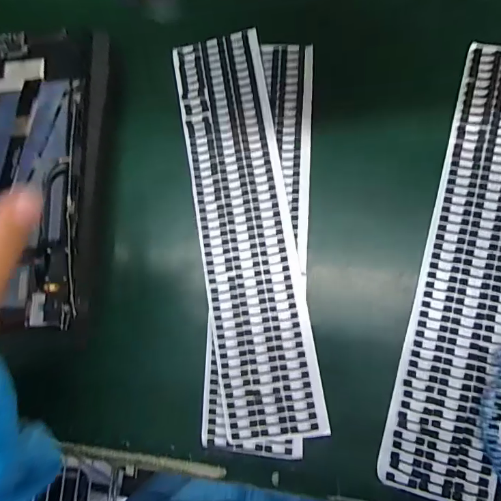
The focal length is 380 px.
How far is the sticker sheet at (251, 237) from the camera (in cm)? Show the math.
Endpoints: (210, 38), (280, 440)
Actual span ~ 31.3 cm
Apparent span = sqrt((280 - 210)**2 + (440 - 38)**2) = 408 px
Distance = focal length * actual span / apparent span = 380 * 31.3 / 408 = 29.2 cm
